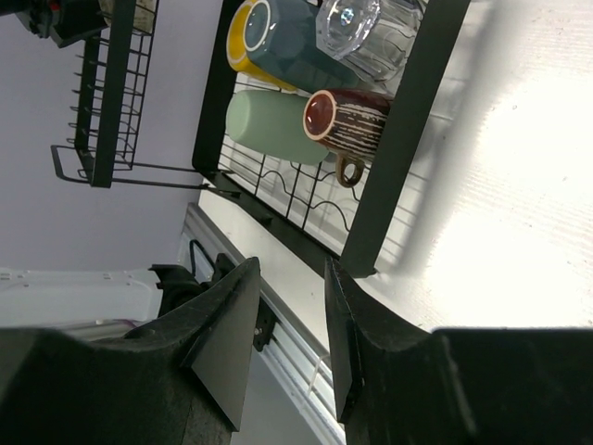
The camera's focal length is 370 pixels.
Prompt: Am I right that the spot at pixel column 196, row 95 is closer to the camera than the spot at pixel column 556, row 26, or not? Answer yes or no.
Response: No.

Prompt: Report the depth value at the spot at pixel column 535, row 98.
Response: 279 mm.

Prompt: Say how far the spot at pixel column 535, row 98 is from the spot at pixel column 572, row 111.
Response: 29 mm.

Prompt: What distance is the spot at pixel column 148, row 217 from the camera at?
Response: 773 mm.

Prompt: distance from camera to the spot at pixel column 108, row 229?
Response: 736 mm.

